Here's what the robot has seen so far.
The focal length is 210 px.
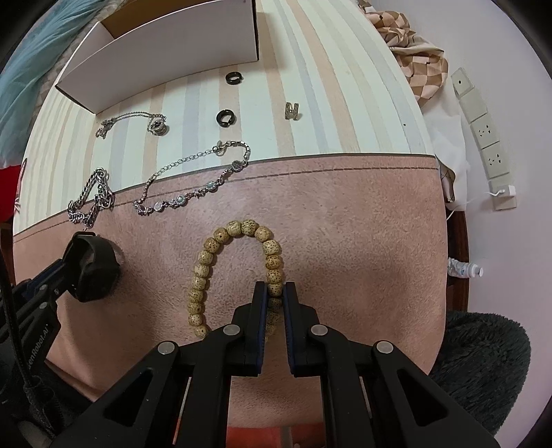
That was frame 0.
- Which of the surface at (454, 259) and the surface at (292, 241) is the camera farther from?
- The surface at (454, 259)
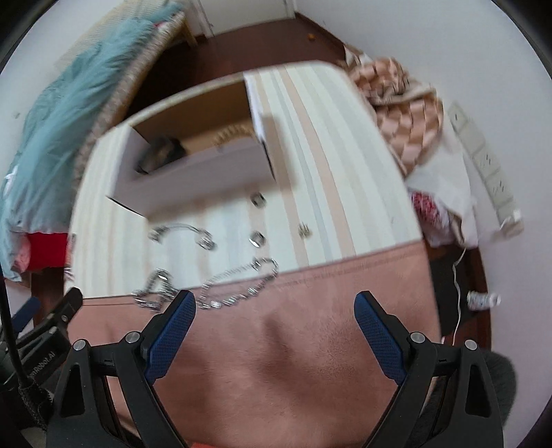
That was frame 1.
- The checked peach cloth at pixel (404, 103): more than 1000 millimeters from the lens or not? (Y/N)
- N
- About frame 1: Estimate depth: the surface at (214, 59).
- 1161 millimeters
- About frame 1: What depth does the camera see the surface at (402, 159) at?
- 507 millimeters
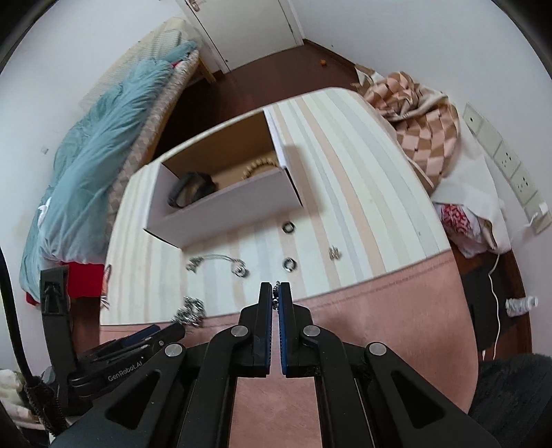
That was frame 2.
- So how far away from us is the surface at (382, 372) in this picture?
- 49 millimeters
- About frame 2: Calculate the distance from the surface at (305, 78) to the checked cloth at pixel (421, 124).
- 1074 millimeters
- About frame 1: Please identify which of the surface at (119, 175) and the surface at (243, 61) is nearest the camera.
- The surface at (119, 175)
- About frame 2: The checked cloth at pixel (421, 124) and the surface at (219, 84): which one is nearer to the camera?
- The checked cloth at pixel (421, 124)
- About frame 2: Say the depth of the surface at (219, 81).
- 1732 millimeters
